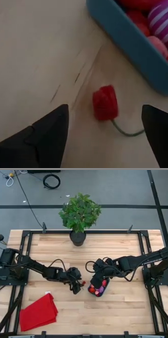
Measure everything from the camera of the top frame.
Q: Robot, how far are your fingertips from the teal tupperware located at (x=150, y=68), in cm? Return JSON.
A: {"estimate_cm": 5.6}
